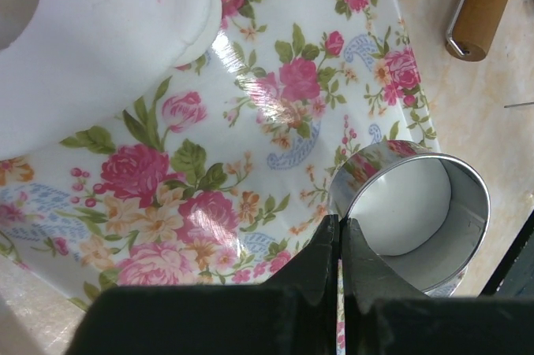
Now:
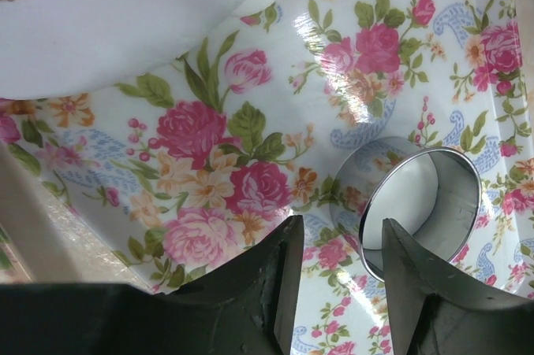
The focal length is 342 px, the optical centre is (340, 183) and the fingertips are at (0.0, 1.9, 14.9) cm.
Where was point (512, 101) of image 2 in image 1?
[417, 111]
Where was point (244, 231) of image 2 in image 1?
[196, 258]
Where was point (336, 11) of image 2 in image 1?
[259, 50]
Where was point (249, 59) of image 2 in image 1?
[184, 100]
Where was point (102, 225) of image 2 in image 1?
[55, 275]
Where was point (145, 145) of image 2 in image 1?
[90, 191]
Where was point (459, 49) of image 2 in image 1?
[368, 72]
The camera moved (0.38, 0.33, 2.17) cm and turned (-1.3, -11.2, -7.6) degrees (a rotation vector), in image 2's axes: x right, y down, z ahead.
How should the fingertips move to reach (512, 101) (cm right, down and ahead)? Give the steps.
In image 1: (417, 111)
Lens distortion: small
Corrected for the turn = (417, 111) rotated by (1.3, 11.2, 7.6) degrees = (502, 114)
Disparity in y = 114 − 101 = 13 px
Pixels from centre = 114 − 183 = -69 px
Depth = (focal length × move down − pixels from centre × move ahead) / disparity = (342 × 0.33 − (-69) × 2.17) / 13 = (112.86 − (-149.73)) / 13 = 262.59 / 13 = 20.2 cm
Right of the camera ≈ 10.3 cm
Down from the camera ≈ -4.9 cm
From the fingertips = (right, down, depth) − fingertips = (10.3, -4.9, 20.2) − (0.0, 1.9, 14.9) = (10.3, -6.8, 5.3) cm
Between the fingers? no
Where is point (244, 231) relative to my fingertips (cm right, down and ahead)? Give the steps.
In image 1: (196, 258)
Lens distortion: small
Corrected for the turn = (196, 258) rotated by (1.3, 11.2, 7.6) degrees = (262, 231)
Disparity in x = 262 − 244 = 18 px
Pixels from centre = 262 − 340 = -78 px
Depth = (focal length × move right − pixels from centre × move ahead) / disparity = (342 × 0.38 − (-78) × 2.17) / 18 = (129.96 − (-169.26)) / 18 = 299.22 / 18 = 16.6 cm
Right of the camera = (x − centre x) × depth / focal length = (244 − 340) × 16.6 / 342 = -4.7 cm
Down from the camera = (y − centre y) × depth / focal length = (231 − 183) × 16.6 / 342 = 2.3 cm
From the fingertips = (right, down, depth) − fingertips = (-4.7, 2.3, 16.6) − (0.0, 1.9, 14.9) = (-4.7, 0.4, 1.7) cm
Between the fingers? maybe
